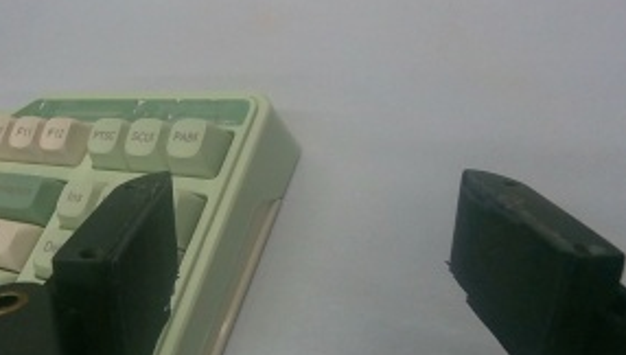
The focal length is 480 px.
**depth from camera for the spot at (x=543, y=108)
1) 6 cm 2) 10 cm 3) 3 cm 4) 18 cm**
4)

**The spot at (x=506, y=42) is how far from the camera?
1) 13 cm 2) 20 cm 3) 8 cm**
2)

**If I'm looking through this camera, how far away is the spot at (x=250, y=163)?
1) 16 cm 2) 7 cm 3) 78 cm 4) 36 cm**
1)

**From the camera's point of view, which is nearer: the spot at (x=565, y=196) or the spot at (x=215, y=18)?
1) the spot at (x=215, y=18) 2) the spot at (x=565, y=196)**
2)

